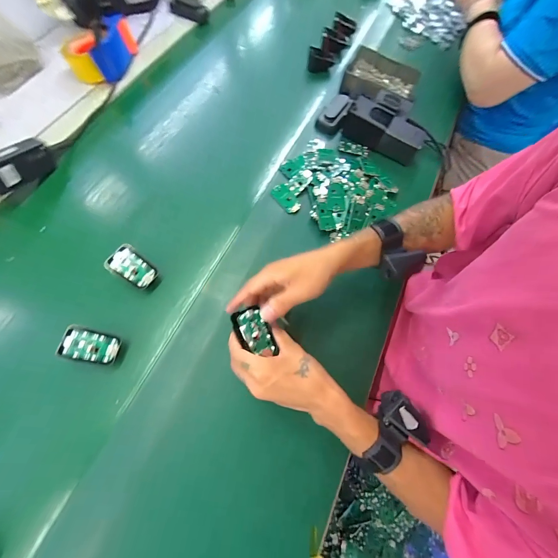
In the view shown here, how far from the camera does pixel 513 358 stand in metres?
0.233

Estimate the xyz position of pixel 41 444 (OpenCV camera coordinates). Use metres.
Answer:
(-0.435, 0.303, 0.502)

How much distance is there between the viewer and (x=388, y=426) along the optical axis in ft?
1.053

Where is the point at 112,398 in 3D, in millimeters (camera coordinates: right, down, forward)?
(-367, 263, 604)

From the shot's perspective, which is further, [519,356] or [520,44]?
[520,44]

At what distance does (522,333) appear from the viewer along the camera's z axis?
22.5 centimetres

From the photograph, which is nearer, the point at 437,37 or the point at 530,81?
the point at 530,81

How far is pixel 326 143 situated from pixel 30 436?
0.812 metres

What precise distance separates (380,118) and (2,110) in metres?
0.762

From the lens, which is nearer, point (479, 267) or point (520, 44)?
point (479, 267)

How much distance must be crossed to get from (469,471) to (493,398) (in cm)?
10.7

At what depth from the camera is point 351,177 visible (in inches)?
20.38

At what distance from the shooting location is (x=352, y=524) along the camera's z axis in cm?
61.8

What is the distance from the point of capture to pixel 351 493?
0.652 metres

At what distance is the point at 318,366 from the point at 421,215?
0.254 metres

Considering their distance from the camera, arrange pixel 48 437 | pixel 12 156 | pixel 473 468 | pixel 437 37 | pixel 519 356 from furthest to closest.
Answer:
pixel 437 37, pixel 48 437, pixel 12 156, pixel 473 468, pixel 519 356

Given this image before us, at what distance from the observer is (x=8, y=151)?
17.91 inches

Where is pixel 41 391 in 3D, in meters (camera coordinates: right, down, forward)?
(-0.479, 0.226, 0.553)

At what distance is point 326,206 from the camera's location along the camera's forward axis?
0.498m

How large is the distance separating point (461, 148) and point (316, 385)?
0.816 m

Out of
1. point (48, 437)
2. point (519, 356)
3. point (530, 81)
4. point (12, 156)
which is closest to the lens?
point (519, 356)

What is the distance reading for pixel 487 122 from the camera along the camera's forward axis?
0.705 metres

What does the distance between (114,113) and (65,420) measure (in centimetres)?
64.4
